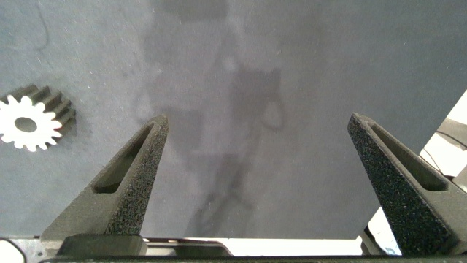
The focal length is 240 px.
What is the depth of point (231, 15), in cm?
20.9
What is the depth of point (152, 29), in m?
0.202
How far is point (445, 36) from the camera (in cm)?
25.8
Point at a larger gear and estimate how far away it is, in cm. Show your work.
Location: (36, 114)
Endpoints: (37, 88), (37, 145)
Size in pixels = 145 - 88 = 57 px
Actual size ≈ 4.8 cm
Distance = focal length * actual size / size in pixels = 240 * 4.8 / 57 = 20.2 cm
